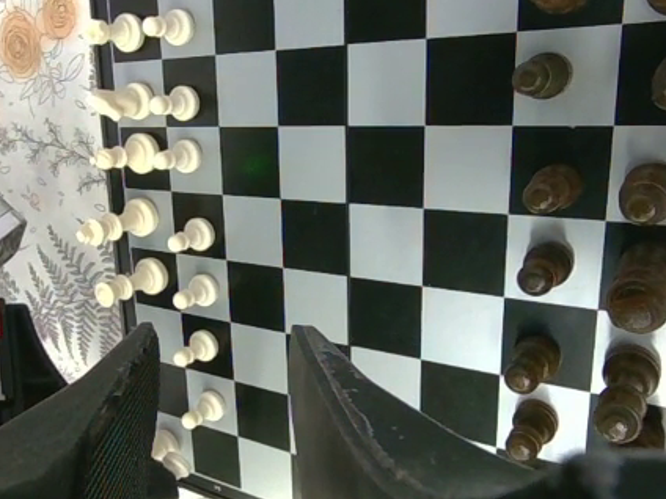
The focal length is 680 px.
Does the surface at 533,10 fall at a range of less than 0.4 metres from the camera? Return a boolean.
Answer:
True
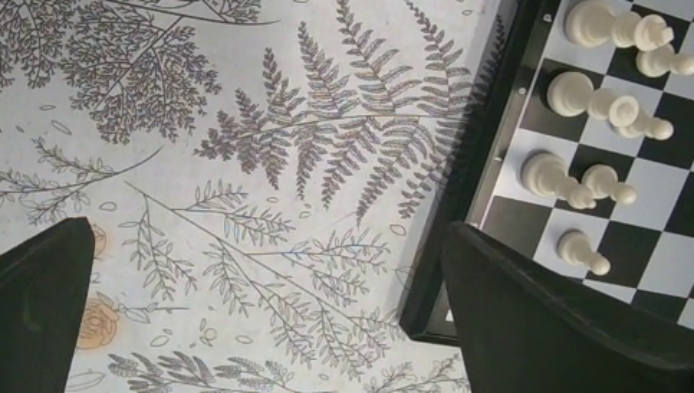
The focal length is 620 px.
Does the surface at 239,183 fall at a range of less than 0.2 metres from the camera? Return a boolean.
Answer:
False
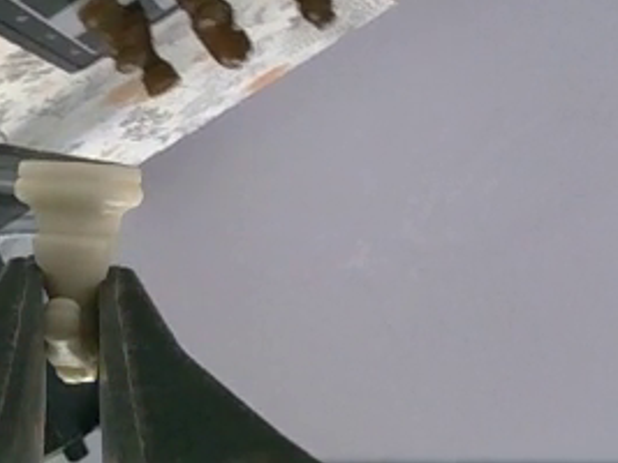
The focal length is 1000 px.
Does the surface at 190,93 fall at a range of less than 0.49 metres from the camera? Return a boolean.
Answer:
False
